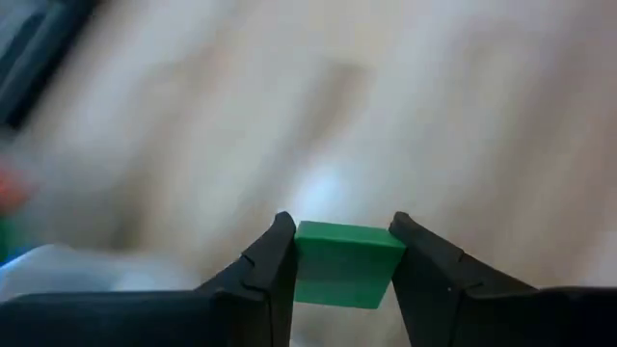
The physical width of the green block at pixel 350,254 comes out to 3 centimeters.
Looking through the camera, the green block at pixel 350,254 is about 9 centimeters away.
